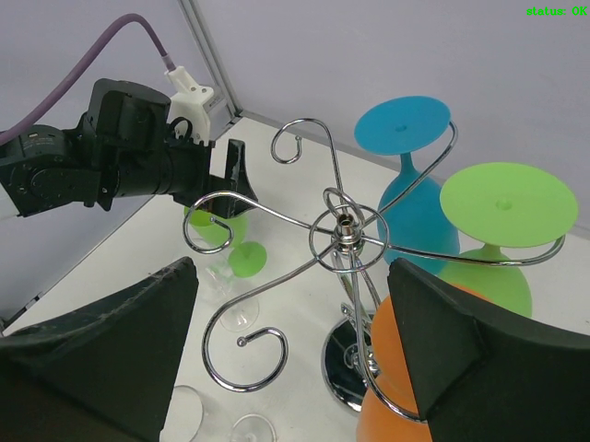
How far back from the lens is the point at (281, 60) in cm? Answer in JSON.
{"estimate_cm": 73.3}

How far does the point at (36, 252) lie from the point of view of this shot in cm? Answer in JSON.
{"estimate_cm": 75.6}

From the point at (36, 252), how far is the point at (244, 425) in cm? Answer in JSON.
{"estimate_cm": 59.2}

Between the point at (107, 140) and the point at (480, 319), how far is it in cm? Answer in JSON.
{"estimate_cm": 35.7}

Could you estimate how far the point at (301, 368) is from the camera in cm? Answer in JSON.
{"estimate_cm": 52.2}

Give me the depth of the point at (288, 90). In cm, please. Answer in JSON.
{"estimate_cm": 79.3}

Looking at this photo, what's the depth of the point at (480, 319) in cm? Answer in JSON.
{"estimate_cm": 8.2}

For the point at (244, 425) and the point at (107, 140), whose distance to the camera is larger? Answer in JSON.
{"estimate": "point at (244, 425)"}

